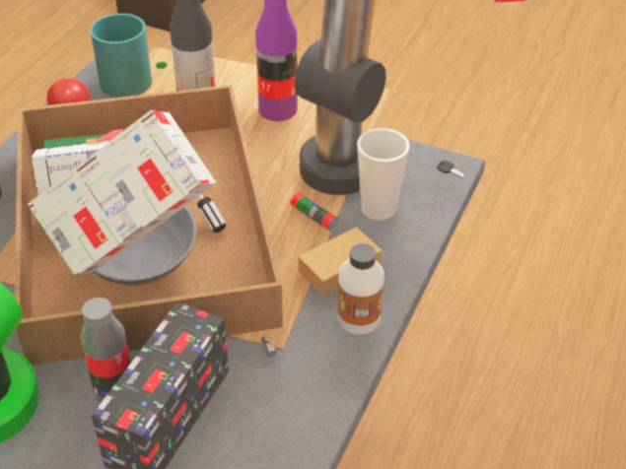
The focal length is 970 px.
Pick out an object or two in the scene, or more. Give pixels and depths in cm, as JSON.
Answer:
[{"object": "box", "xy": [163, 391], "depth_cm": 98.9}, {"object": "bottle", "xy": [360, 291], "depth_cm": 111.4}, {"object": "screwdriver", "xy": [211, 214], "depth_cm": 126.9}, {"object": "cup", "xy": [381, 172], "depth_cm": 124.2}]

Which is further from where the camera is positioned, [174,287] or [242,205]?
[242,205]

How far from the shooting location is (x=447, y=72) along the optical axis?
105.78 inches

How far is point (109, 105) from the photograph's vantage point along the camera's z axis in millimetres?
1375

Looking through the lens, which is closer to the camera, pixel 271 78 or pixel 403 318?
pixel 403 318

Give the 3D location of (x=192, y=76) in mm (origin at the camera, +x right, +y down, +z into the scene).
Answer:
(-175, -230, 1416)

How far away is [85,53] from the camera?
2.74 metres

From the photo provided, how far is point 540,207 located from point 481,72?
0.56 m

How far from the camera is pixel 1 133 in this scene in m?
2.48

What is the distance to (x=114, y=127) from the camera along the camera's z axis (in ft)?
4.60

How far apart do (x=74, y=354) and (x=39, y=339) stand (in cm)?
4.8

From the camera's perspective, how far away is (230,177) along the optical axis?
1.36m

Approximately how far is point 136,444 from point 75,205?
293mm

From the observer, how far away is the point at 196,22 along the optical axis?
136.5cm

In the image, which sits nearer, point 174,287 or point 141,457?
point 141,457

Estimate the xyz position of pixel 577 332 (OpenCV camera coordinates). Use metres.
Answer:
(0.548, 0.203, 2.018)

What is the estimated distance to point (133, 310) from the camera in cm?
109.8

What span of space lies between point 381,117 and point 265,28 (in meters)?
1.20
